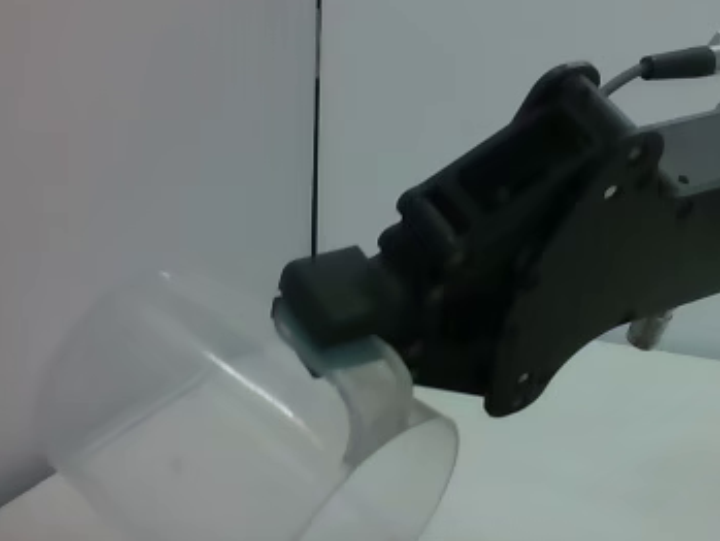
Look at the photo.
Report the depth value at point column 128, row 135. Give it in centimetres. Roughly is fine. The camera is 66 centimetres from point column 128, row 135.
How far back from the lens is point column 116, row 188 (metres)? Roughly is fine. Roughly 0.65 metres.
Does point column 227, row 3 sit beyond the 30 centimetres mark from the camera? yes
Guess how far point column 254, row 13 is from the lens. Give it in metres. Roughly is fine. Looks like 0.76 metres.
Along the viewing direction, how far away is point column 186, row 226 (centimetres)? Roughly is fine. It's about 72 centimetres away.
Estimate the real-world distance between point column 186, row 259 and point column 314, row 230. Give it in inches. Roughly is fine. Approximately 7 inches.
